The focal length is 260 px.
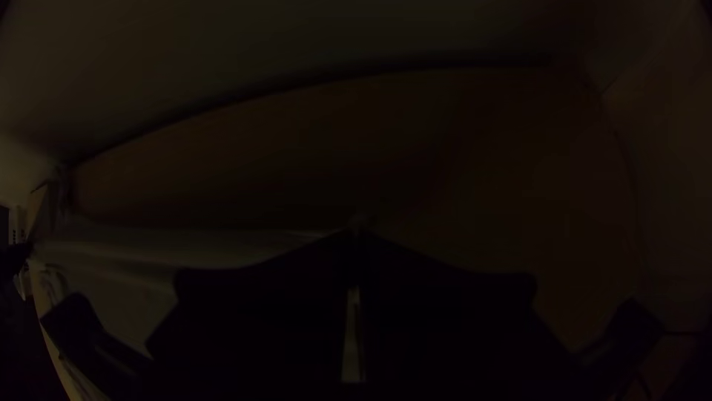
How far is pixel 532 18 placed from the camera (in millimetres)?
164

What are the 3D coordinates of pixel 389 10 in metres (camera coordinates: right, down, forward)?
(0.026, -0.118, 0.163)

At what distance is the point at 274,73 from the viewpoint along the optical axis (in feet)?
0.673

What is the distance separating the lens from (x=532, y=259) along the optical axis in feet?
0.476

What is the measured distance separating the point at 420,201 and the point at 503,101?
0.371ft

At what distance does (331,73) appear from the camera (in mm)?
212

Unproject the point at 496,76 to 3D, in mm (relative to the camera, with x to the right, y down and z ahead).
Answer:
(123, -81, 187)

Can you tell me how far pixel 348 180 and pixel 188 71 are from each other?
6.69 inches

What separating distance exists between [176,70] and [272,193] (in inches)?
5.64

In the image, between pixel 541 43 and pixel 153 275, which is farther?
pixel 541 43

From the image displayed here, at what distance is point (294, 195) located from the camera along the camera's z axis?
16.9 cm

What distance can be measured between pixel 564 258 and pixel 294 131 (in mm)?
235

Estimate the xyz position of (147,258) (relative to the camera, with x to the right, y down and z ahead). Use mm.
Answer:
(-148, 63, 129)

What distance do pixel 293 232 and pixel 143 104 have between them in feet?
0.700

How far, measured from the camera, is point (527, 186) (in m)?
0.160

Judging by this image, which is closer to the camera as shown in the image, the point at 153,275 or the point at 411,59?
the point at 153,275

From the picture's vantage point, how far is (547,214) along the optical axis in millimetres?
153

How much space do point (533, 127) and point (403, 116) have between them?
114mm

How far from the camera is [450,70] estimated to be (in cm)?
19.0

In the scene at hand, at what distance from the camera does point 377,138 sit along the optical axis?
0.177 meters

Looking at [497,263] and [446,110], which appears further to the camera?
[446,110]
